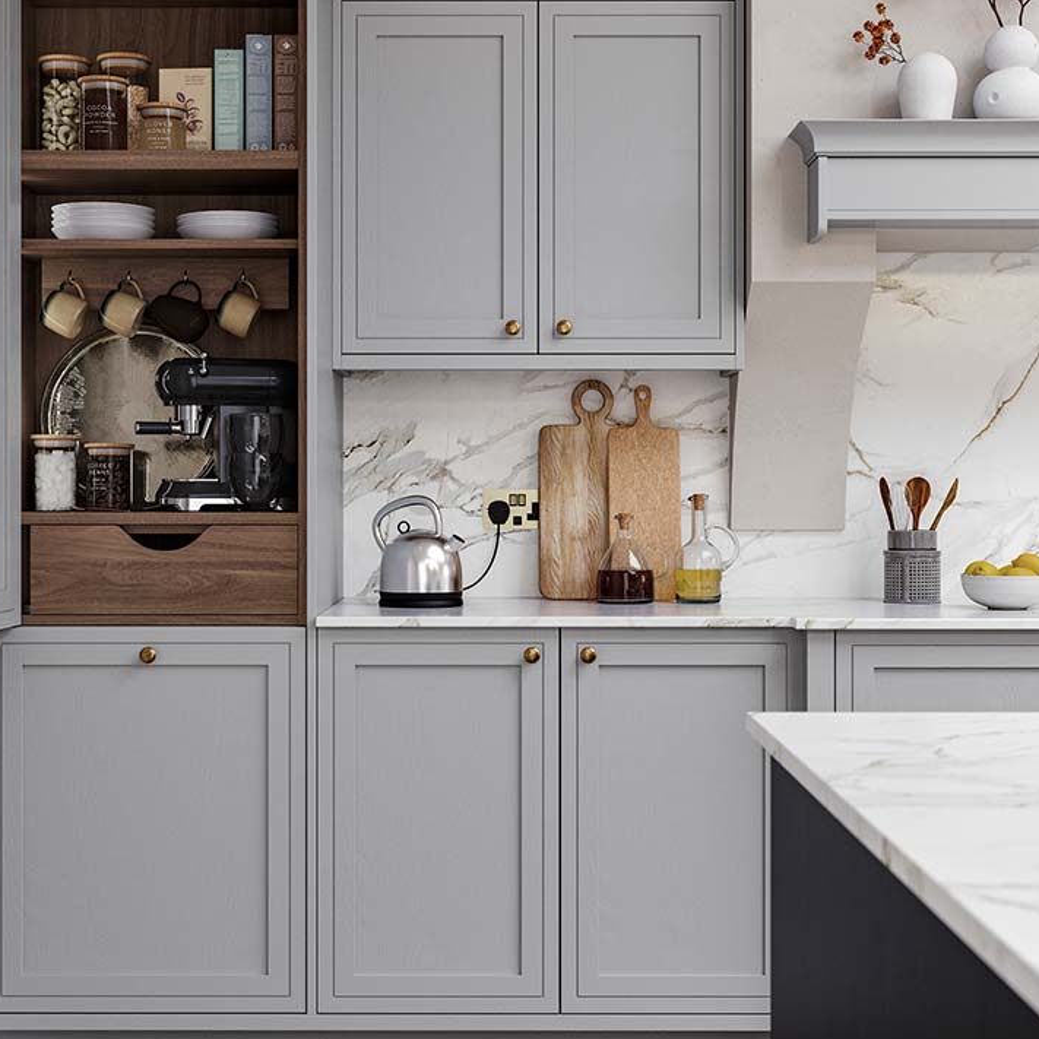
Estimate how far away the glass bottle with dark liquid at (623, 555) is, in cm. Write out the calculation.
Opposite edges: (624, 512), (624, 604)
Actual size ≈ 20.3 cm
Size in the image = 604 - 512 = 92 px
Focal length ≈ 1450 px
Depth = focal length × actual size / size in the image = 1450 × 20.3 / 92 = 319.9 cm
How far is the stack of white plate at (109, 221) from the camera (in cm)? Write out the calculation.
Opposite edges: (50, 220), (154, 220)
Actual size ≈ 21.7 cm
Size in the image = 154 - 50 = 104 px
Depth = focal length × actual size / size in the image = 1450 × 21.7 / 104 = 302.5 cm
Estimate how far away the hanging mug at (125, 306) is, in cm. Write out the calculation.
Opposite edges: (141, 290), (103, 328)
Actual size ≈ 11.6 cm
Size in the image = √((141 - 103)² + (328 - 290)²) = 54 px
Depth = focal length × actual size / size in the image = 1450 × 11.6 / 54 = 311.5 cm
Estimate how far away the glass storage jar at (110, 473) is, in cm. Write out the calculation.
Opposite edges: (106, 443), (106, 511)
Actual size ≈ 14.5 cm
Size in the image = 511 - 443 = 68 px
Depth = focal length × actual size / size in the image = 1450 × 14.5 / 68 = 309.2 cm
